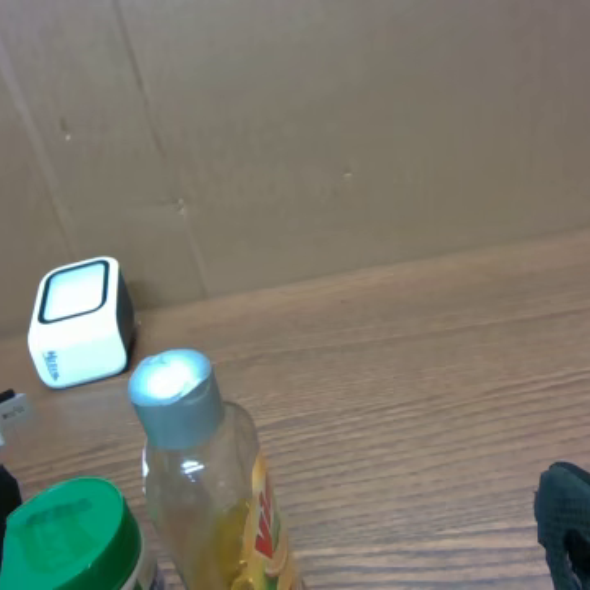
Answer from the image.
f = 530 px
If the photo were rotated 180 degrees, which side of the green-lidded jar at pixel (76,543) would the silver cap at pixel (174,390) be on, left or right?
Answer:
left
From the camera's view, would pushing the green-lidded jar at pixel (76,543) on its left side make it slide toward the silver cap at pixel (174,390)?
Answer:
yes
